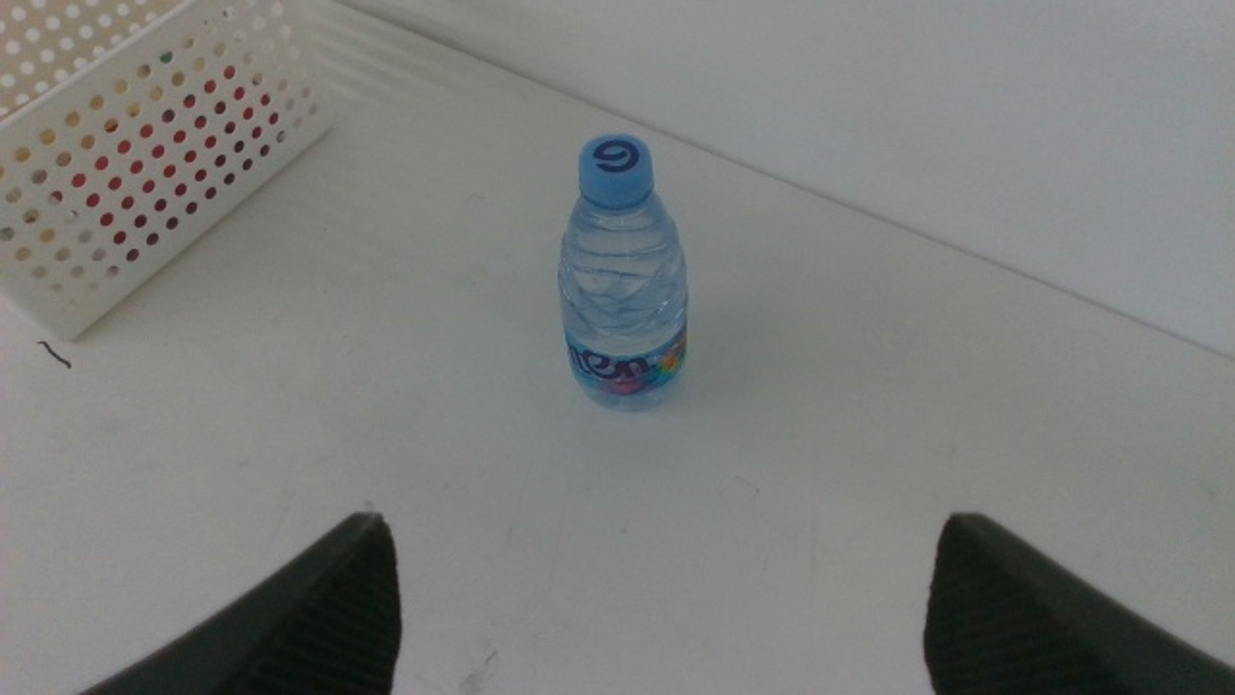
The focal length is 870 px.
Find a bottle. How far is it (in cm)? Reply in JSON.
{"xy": [626, 280], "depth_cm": 39.4}
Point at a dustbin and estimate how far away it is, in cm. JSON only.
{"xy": [134, 157], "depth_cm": 48.7}
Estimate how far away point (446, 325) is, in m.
0.52
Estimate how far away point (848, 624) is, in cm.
41.0
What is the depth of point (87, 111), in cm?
44.6
